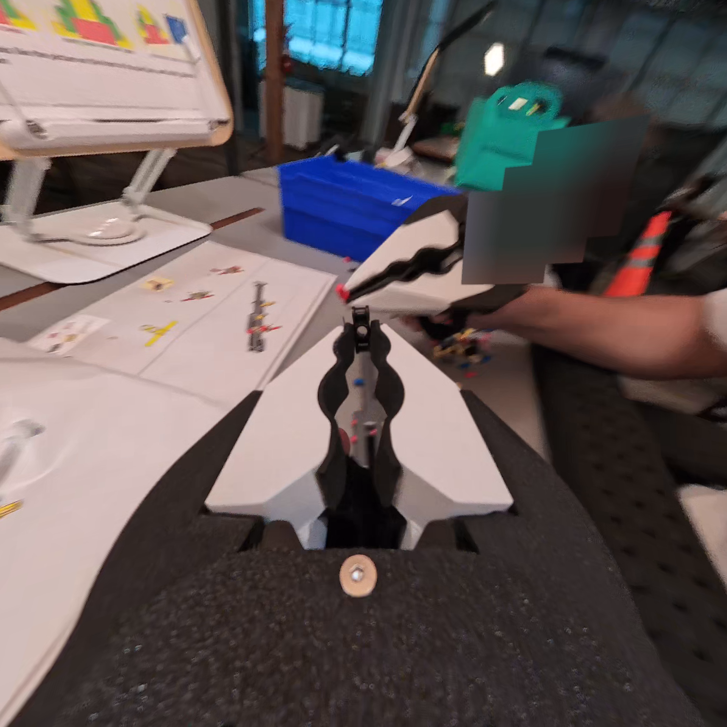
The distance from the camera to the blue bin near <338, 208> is 0.44 m.
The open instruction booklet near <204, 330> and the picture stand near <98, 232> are 0.24 m apart.
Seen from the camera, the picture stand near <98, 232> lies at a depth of 0.39 m.
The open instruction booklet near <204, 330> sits 0.30 m from the camera.
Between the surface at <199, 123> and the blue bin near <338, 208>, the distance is 0.19 m.
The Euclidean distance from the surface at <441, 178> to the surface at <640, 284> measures 1.44 m.
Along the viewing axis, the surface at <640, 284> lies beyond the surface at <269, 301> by 1.44 m.
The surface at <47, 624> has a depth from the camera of 0.13 m.
